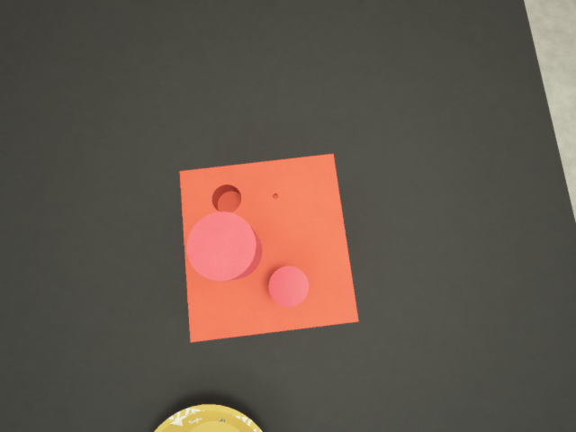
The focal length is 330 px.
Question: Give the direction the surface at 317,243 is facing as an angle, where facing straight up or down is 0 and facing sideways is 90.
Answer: 0°

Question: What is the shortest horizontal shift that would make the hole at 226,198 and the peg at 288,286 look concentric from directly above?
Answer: 0.084 meters

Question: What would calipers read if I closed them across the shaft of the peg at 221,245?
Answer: 0.044 meters

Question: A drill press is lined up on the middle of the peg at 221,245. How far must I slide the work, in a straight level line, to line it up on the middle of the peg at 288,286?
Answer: 0.050 meters

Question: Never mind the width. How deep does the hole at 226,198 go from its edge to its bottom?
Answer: 0.022 meters

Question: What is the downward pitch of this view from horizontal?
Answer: 80°

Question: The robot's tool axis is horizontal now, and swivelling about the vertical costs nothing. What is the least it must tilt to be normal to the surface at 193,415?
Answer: 36°

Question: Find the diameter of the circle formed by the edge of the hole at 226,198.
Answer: 0.024 meters

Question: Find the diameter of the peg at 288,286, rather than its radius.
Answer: 0.027 meters

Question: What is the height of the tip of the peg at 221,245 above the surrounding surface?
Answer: 0.049 meters

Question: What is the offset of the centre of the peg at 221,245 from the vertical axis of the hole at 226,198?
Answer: 0.042 meters

